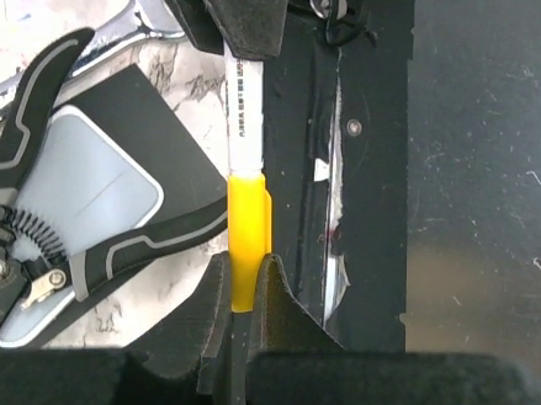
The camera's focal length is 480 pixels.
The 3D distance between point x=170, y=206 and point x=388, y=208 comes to one hundred sixty-one millimetres.
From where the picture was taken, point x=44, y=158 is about two hundred twenty-nine millimetres away.
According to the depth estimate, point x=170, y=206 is two hundred sixty-six millimetres from the camera.
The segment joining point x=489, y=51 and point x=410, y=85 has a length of ninety-seven millimetres.
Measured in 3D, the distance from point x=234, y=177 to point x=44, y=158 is one hundred thirty-seven millimetres.
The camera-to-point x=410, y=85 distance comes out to three hundred seventy-eight millimetres.
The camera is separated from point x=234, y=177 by one hundred thirty-four millimetres.
